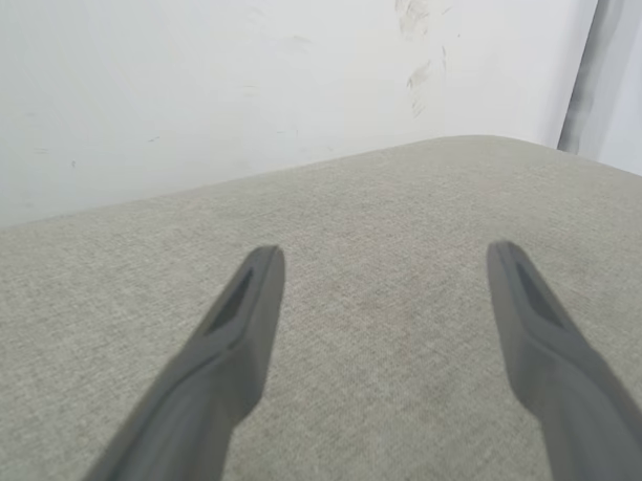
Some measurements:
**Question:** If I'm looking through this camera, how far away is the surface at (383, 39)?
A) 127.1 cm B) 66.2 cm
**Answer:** B)

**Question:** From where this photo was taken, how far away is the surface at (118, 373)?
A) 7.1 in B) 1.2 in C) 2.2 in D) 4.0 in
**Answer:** A)

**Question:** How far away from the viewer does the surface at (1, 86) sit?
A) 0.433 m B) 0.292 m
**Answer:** A)

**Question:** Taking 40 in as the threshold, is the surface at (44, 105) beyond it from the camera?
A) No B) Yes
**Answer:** A)

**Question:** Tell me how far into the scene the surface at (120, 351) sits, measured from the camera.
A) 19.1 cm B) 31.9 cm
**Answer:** A)

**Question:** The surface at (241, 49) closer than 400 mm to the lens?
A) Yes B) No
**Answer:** B)

